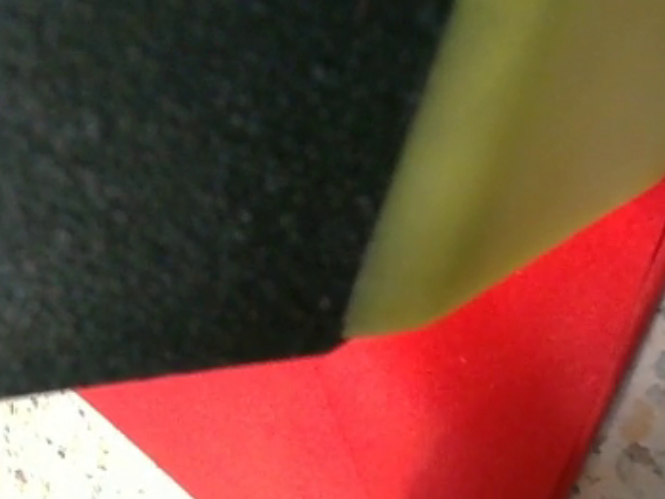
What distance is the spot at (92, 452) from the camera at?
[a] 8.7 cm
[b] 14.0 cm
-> b
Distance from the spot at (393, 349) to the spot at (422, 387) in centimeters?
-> 0.6 cm
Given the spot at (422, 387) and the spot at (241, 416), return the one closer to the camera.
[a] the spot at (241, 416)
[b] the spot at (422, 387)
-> b
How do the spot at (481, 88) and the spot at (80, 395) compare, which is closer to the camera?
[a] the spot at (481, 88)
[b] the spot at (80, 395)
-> a
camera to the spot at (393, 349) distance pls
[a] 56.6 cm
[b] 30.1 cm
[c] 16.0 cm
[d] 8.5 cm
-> d
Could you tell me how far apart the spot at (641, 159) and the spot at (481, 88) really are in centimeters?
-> 2.4 cm
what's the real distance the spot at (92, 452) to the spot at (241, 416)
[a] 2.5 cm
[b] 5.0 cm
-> b
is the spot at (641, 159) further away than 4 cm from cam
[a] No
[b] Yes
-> b
